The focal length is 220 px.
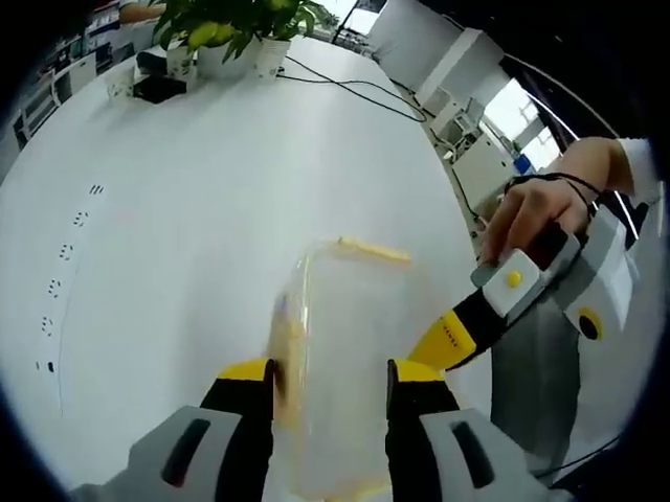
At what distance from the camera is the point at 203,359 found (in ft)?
0.469

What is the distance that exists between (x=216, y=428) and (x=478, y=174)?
114.10 inches

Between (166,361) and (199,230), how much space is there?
0.410 feet

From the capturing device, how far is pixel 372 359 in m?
0.199

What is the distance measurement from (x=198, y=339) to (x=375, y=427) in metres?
0.181

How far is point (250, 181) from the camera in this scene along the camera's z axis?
23.4 centimetres

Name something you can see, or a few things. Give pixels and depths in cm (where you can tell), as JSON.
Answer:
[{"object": "white bench", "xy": [209, 230], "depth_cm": 19.1}, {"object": "clear plastic food container", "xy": [351, 344]}]

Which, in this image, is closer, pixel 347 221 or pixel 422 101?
pixel 347 221

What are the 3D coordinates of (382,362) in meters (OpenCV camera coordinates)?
(0.050, 0.104, 0.201)

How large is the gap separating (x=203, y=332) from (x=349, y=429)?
155mm

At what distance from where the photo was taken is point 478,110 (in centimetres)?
210.3

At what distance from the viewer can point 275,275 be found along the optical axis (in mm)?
200

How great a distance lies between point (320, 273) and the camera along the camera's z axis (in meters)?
0.218

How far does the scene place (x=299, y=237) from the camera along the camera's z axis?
227mm

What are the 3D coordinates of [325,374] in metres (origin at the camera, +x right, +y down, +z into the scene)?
(-0.006, 0.102, 0.176)

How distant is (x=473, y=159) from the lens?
215.9 centimetres

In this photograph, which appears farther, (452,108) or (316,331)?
(452,108)

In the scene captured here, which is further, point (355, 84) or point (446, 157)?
point (446, 157)
